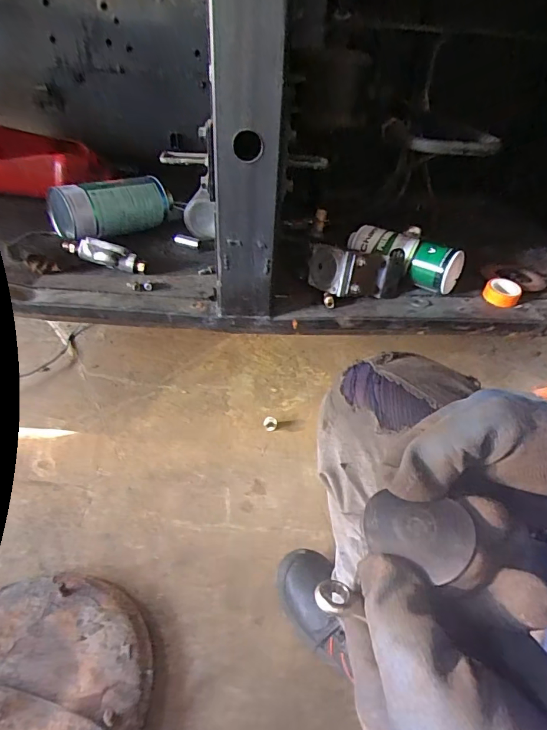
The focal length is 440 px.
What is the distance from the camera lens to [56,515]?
0.750m

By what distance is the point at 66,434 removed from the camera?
895mm

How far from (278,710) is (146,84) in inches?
48.69

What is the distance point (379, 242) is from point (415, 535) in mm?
552

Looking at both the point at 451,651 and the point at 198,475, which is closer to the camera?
the point at 451,651

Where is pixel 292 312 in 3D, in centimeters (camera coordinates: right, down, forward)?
(2.6, -7.2, 60.6)

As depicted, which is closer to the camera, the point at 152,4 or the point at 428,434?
the point at 428,434

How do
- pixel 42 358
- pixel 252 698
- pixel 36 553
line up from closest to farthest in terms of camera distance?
pixel 252 698
pixel 36 553
pixel 42 358

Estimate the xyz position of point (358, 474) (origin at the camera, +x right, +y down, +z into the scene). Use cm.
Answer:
(7.5, 9.6, 38.5)

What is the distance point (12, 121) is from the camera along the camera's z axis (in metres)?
1.105

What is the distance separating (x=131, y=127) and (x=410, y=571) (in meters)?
1.250

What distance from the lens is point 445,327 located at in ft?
2.020

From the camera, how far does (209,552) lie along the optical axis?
28.32 inches

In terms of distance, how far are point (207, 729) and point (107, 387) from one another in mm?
693

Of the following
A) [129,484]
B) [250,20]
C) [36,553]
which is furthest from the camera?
[129,484]

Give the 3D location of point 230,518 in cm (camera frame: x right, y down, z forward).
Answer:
(-7.6, 27.0, 77.2)

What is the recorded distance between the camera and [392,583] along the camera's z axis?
188mm

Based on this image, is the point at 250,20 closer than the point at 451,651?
No

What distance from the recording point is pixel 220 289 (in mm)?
567

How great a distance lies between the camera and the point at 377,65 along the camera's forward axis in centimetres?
74.1

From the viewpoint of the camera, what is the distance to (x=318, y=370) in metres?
1.127

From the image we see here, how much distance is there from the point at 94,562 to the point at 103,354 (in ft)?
1.831

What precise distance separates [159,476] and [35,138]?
702 millimetres
